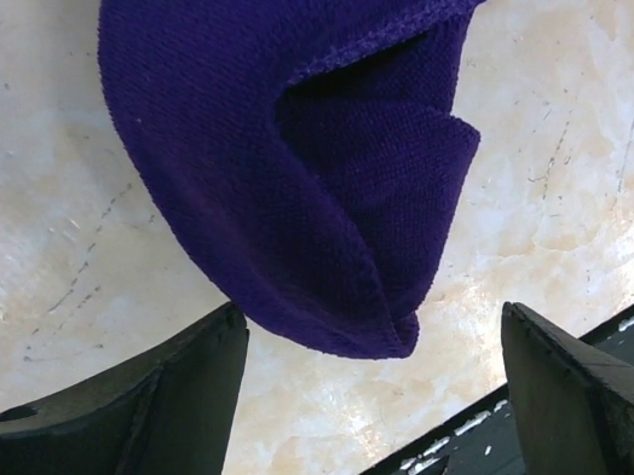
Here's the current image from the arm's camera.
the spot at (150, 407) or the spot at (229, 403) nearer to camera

The spot at (150, 407)

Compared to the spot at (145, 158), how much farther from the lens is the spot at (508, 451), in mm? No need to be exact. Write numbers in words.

One hundred forty-one millimetres

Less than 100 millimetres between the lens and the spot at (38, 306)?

No

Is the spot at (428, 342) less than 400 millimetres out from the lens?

Yes

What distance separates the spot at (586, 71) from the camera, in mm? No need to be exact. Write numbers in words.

One hundred ninety-four millimetres

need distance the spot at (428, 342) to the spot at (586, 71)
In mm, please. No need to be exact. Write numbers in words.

One hundred twenty-six millimetres

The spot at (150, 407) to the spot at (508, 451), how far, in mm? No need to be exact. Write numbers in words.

Two hundred twenty-six millimetres

